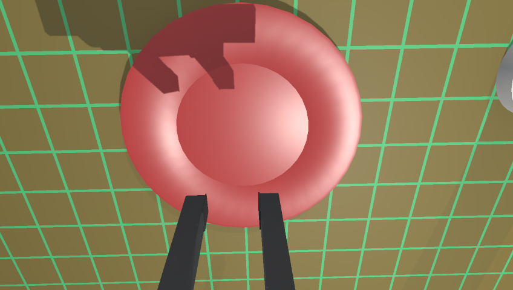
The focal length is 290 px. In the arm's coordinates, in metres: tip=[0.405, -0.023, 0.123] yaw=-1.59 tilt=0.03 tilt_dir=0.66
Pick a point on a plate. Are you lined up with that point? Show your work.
Plate: at (241, 112)
Going straight down, the gripper lands at: (239, 131)
Error right in the picture ≈ 0.002 m
Error up in the picture ≈ 0.019 m
Picture right, in the arm's axes = (cos(yaw), sin(yaw)) = (cos(-1.59), sin(-1.59)) = (-0.019, -1.000)
Picture up, in the arm's axes = (-sin(yaw), cos(yaw)) = (1.000, -0.019)
Move = error right × picture right + error up × picture up = 0.002 × (-0.019, -1.000) + 0.019 × (1.000, -0.019) = (0.019, -0.002) m
Target = tip + move = (0.405, -0.023) + (0.019, -0.002) = (0.424, -0.025) m
Length of the move = √(0.019² + (-0.002)²) = 0.019 m
Lined up (within 0.02 m)? 0.019 < 0.02, so yes
